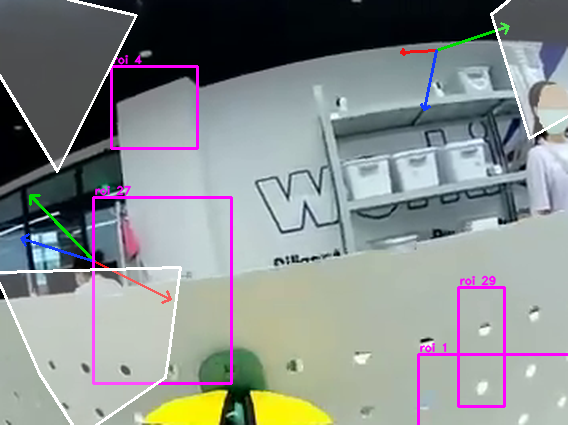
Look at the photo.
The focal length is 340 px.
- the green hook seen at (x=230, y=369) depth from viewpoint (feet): 0.4
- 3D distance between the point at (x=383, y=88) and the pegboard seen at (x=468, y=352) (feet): 9.4
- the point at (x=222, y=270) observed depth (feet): 8.5
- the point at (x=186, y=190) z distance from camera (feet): 8.3
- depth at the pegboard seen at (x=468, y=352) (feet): 0.4
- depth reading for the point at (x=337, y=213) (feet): 8.6
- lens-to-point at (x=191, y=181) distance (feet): 8.3
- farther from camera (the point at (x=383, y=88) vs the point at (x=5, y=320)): point at (x=383, y=88)
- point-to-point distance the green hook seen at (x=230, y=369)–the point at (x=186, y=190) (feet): 8.3
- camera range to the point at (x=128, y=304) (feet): 0.4
